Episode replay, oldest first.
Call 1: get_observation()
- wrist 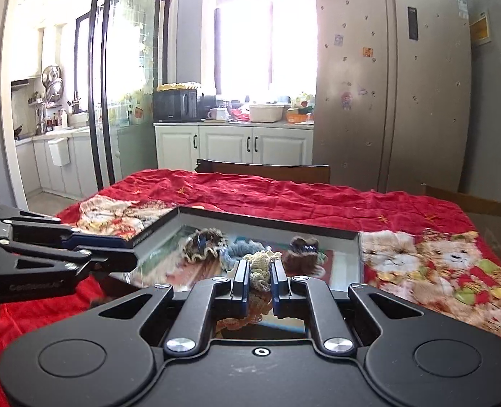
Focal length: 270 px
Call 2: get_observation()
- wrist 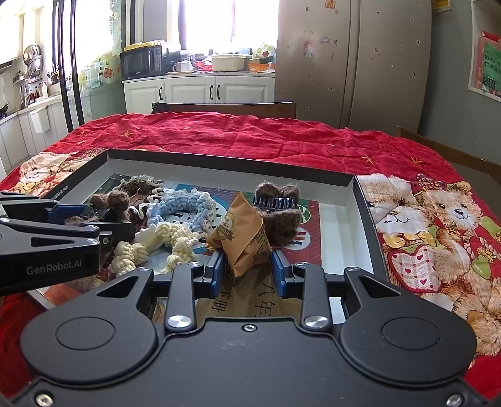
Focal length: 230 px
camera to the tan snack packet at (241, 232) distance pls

approximately 0.132 meters

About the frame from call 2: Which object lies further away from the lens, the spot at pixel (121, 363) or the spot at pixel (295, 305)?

the spot at pixel (295, 305)

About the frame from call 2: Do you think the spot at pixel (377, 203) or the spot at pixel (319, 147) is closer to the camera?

the spot at pixel (377, 203)

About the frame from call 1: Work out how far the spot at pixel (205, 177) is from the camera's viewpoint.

approximately 0.733 meters

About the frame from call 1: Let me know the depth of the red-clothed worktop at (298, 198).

approximately 0.606 meters

